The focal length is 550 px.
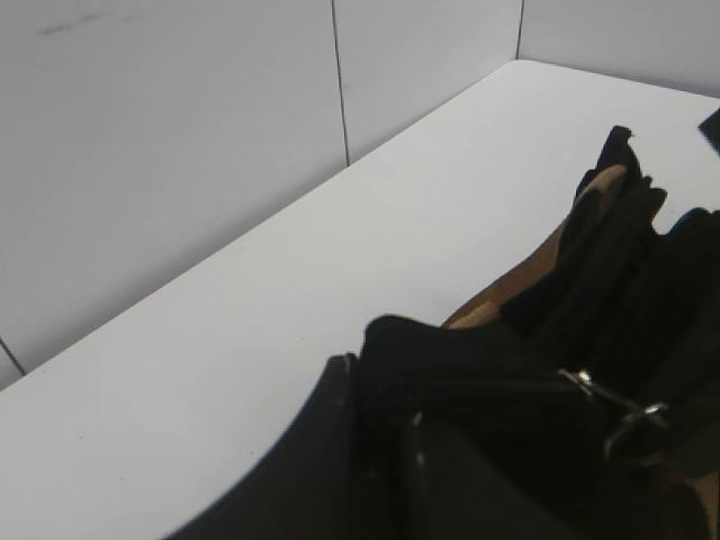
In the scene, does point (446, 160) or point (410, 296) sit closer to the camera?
point (410, 296)

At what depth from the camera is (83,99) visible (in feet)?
1.347

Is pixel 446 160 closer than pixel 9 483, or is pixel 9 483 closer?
pixel 9 483

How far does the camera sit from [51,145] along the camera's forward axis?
40.7cm

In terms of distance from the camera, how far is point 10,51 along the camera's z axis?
0.362 metres

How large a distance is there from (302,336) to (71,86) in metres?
0.250

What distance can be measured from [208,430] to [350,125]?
0.397 metres

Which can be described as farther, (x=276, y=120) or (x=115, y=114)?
(x=276, y=120)

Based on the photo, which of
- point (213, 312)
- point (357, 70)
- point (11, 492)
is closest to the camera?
point (11, 492)

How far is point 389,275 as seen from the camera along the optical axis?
1.617 ft

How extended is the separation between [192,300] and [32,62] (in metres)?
0.213

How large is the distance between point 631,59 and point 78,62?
71.1 centimetres

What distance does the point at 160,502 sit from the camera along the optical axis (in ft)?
1.135

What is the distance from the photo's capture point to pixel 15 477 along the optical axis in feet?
1.180

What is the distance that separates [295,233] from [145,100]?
0.589 ft

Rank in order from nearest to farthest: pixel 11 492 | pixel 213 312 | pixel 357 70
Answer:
pixel 11 492 → pixel 213 312 → pixel 357 70

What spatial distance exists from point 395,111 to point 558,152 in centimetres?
20.8

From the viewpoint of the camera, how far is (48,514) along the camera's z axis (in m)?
0.341

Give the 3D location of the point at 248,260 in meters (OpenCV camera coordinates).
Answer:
(-0.109, 0.006, 0.519)

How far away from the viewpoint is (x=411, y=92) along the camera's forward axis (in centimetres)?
71.9

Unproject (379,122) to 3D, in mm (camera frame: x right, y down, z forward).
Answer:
(20, -166, 694)

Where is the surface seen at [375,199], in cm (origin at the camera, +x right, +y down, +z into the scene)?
(1.2, -5.8, 58.5)

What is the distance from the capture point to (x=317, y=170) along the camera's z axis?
642 millimetres
